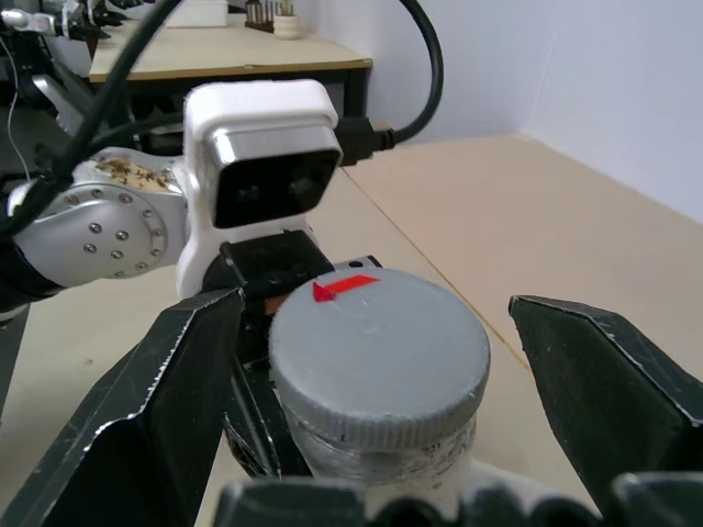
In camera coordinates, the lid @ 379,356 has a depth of 3.5 inches.
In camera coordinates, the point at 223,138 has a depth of 5.0 inches.
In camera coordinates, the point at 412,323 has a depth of 3.8 inches.
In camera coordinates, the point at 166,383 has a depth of 2.5 inches.
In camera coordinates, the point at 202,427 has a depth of 2.9 inches.
